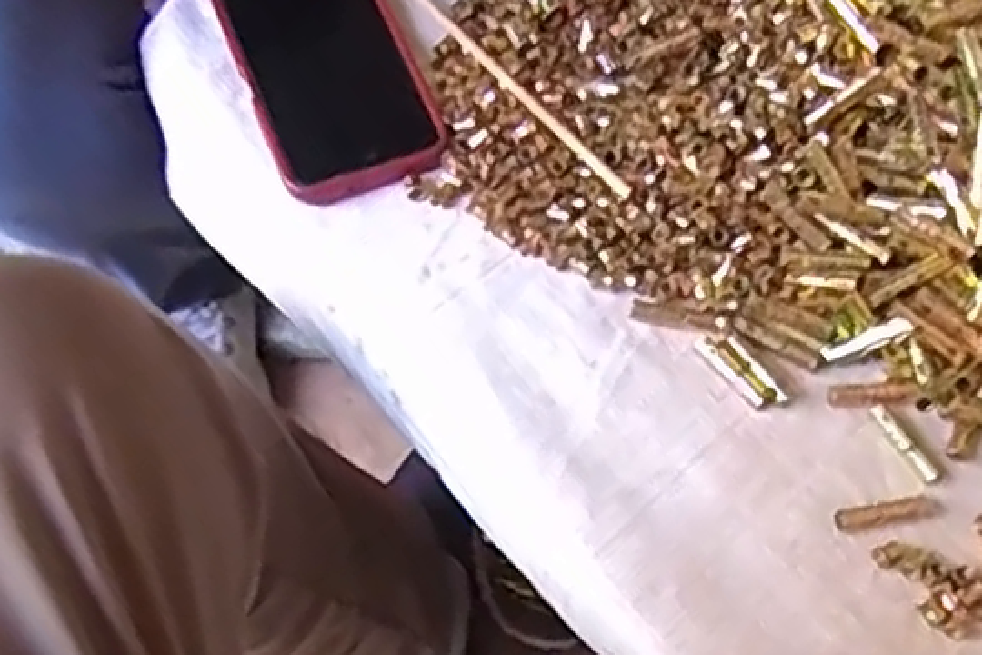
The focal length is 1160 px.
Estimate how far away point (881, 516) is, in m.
0.49
